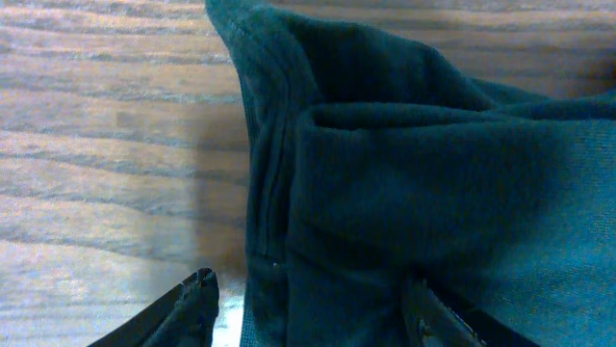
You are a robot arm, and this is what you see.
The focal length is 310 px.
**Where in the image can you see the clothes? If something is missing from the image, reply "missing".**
x=433, y=183

